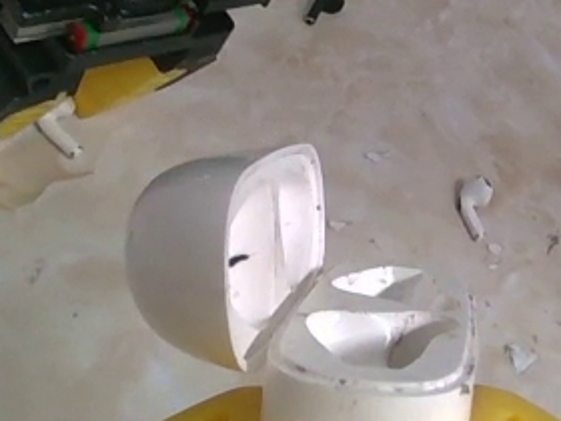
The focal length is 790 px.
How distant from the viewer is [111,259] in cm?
29.8

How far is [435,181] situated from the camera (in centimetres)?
38.6

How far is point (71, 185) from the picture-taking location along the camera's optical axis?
0.312 metres

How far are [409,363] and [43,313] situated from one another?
21.9 centimetres

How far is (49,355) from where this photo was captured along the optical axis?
26.8 centimetres

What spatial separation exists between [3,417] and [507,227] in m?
0.244

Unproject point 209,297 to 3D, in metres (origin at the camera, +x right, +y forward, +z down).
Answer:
(-0.007, 0.077, 0.008)

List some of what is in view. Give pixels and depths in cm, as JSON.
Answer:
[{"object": "spare white earbud", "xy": [473, 201], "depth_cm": 38.1}]

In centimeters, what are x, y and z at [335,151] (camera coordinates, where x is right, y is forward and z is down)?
(2.7, 37.5, -2.8)

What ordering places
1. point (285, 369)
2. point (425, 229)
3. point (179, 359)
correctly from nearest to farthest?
point (285, 369), point (179, 359), point (425, 229)

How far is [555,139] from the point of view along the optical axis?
17.55 inches

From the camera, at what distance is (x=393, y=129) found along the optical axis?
1.312ft

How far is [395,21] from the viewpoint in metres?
0.461

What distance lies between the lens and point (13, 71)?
247 mm

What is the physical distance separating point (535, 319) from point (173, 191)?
0.992 ft

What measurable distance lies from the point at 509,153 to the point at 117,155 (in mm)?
214

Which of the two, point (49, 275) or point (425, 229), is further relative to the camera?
point (425, 229)

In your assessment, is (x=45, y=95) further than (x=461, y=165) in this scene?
No
